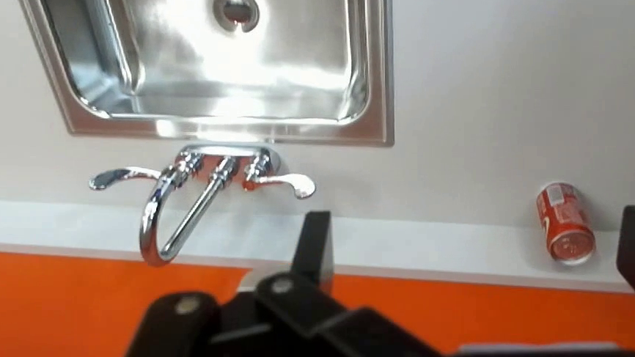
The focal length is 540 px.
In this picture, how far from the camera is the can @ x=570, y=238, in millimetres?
Maybe 674 mm.

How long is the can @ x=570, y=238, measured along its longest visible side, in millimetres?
It measures roughly 115 mm.

